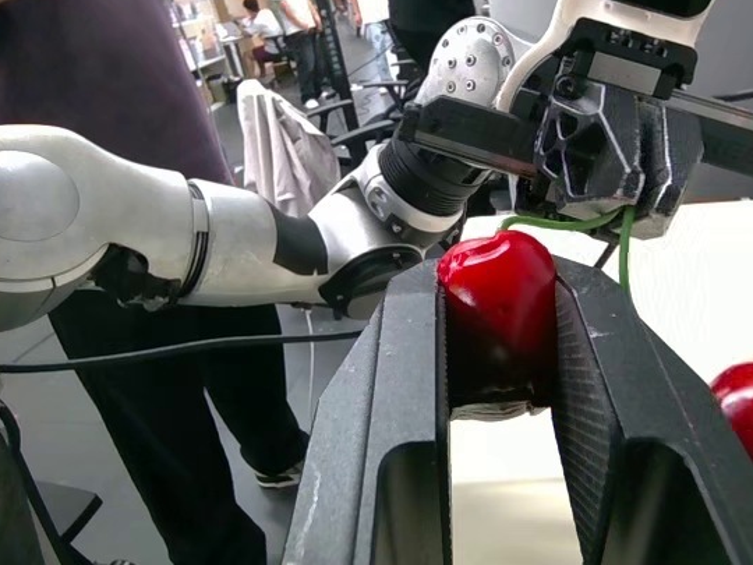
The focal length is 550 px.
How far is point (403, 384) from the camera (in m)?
0.064
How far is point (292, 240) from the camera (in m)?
0.312
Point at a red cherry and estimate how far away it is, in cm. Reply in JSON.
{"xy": [495, 300], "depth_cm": 8.1}
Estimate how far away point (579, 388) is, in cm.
7.1
